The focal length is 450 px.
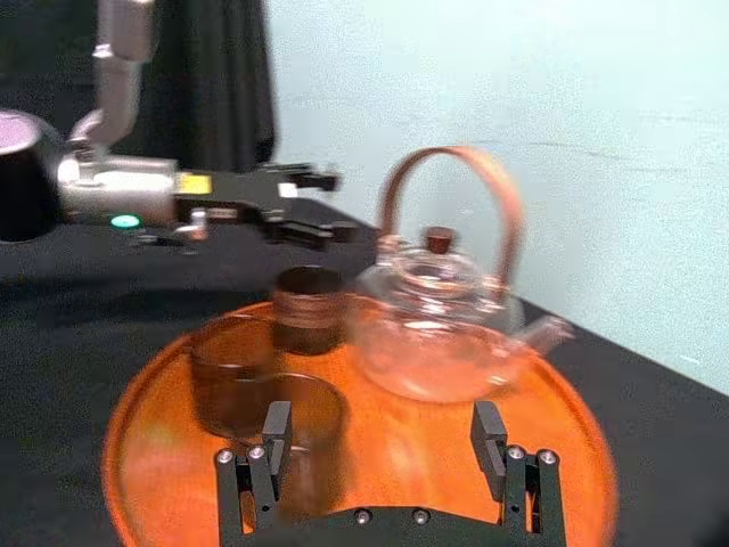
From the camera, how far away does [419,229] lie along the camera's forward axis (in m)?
0.702

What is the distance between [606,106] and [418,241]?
330 millimetres

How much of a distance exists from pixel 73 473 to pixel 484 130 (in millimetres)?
537

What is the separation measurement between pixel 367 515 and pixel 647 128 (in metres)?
0.442

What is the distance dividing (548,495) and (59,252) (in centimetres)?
69.2

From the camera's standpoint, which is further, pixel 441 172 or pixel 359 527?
pixel 441 172

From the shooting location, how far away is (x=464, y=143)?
1.950 ft

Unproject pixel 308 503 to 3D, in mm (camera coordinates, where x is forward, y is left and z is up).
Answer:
(230, 30, -115)

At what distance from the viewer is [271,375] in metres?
0.295

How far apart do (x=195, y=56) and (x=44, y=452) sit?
0.905 m

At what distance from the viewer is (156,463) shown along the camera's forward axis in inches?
11.14

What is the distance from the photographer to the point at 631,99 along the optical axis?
41.9cm

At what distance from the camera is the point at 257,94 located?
997mm

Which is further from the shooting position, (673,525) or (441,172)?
(441,172)

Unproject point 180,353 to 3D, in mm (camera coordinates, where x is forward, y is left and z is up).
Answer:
(387, 161, -64)

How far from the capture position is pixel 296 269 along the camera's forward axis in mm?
436

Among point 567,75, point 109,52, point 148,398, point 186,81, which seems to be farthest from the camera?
point 186,81

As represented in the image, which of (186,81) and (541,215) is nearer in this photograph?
(541,215)

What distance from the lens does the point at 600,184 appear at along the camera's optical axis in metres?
0.458

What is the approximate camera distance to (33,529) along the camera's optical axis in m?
0.243

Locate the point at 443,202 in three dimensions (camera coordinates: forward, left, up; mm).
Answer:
(649, -111, 113)

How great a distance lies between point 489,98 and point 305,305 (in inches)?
14.14

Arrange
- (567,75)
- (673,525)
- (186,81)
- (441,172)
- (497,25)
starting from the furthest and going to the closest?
(186,81) > (441,172) > (497,25) > (567,75) > (673,525)
